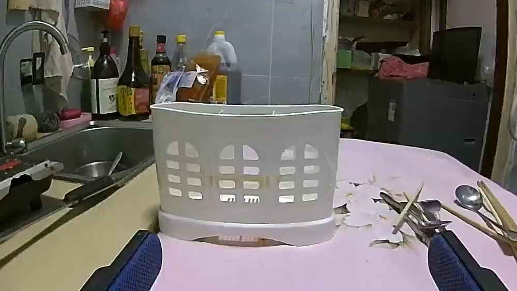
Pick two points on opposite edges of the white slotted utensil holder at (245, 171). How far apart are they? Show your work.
Real size ≈ 17.6 cm
Edges: (157, 172), (336, 176)
Apparent size = √((336 - 157)² + (176 - 172)²) = 179 px
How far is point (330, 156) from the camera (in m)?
0.301
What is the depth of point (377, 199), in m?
0.411
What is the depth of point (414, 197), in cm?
40.0
